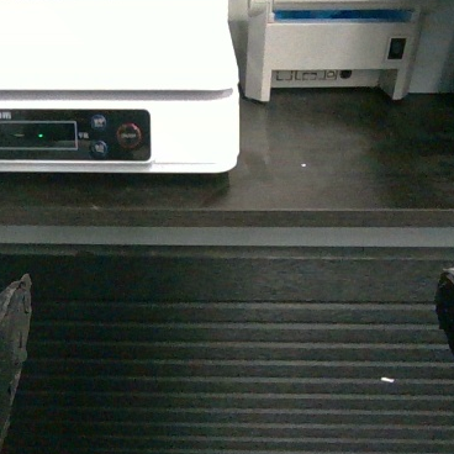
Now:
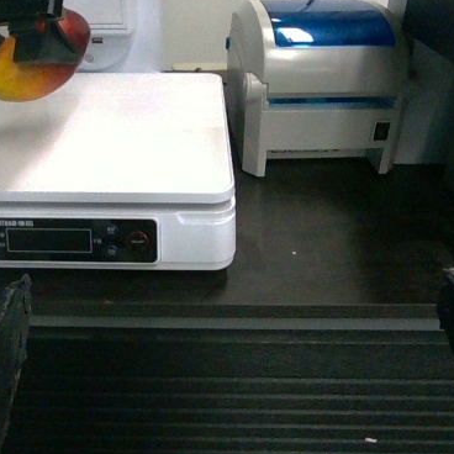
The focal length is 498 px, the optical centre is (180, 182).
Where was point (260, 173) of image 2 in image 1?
[265, 97]
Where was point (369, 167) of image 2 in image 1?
[382, 95]
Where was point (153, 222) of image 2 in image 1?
[146, 113]
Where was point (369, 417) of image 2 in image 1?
[386, 351]
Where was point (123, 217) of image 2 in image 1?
[113, 107]
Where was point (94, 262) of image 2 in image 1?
[80, 160]
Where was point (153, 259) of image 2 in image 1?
[146, 157]
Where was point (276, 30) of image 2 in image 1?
out of view
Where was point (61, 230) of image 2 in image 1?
[42, 122]
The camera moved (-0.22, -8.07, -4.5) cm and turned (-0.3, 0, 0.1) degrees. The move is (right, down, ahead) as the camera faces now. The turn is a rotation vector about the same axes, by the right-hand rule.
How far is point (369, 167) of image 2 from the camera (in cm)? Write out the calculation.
Match in image 1: (382, 95)
Lens distortion: small
With the camera's turn undone = (382, 95) rotated by (0.3, 0, -0.1) degrees = (382, 92)
Disparity in y = 92 - 167 = -75 px
Pixels from centre = 92 - 182 = -90 px
Depth = (focal length * move down - pixels from centre * move ahead) / disparity = (498 * (-8.07) - (-90) * (-4.5)) / (-75) = (-4018.86 - 405) / (-75) = -4423.86 / (-75) = 59.0 cm
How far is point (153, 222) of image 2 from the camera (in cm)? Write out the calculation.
Match in image 1: (146, 113)
Lens distortion: small
With the camera's turn undone = (146, 113) rotated by (0.3, 0, -0.1) degrees = (146, 110)
Disparity in y = 110 - 222 = -112 px
Pixels from centre = 110 - 182 = -72 px
Depth = (focal length * move down - pixels from centre * move ahead) / disparity = (498 * (-8.07) - (-72) * (-4.5)) / (-112) = (-4018.86 - 324) / (-112) = -4342.86 / (-112) = 38.8 cm
